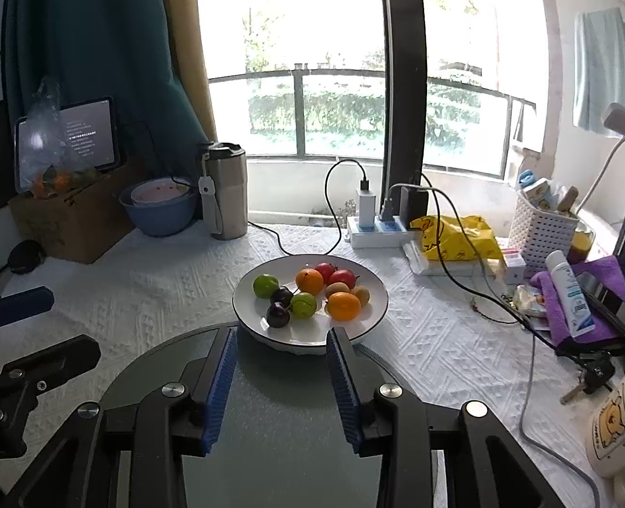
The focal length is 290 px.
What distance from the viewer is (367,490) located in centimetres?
16.7

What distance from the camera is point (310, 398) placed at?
0.802ft

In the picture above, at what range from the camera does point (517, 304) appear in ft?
1.064

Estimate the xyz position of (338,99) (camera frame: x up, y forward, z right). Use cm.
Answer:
(102.4, 176.3, 19.1)

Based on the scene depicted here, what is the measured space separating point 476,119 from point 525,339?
1971 mm

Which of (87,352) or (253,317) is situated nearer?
(87,352)

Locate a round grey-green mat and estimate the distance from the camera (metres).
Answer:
[285, 480], 0.174 metres

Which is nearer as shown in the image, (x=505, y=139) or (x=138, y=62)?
(x=138, y=62)

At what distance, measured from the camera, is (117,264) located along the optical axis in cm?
41.9

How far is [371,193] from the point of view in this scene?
0.473 m

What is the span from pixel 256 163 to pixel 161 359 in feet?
6.044

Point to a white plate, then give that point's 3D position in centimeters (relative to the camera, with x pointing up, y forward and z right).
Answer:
[376, 316], at (-6.7, 31.2, 7.0)

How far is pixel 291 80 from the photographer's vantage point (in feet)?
5.492

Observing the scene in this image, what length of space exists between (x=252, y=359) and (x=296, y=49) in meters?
1.710

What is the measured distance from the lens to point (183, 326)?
32.1 cm

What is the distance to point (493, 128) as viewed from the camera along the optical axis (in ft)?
5.485

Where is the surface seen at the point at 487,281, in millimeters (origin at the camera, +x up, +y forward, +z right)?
(-40, 381, 263)

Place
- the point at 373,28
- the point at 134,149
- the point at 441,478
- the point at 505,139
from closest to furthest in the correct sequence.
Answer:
the point at 441,478, the point at 134,149, the point at 373,28, the point at 505,139

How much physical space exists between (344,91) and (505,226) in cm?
144.7
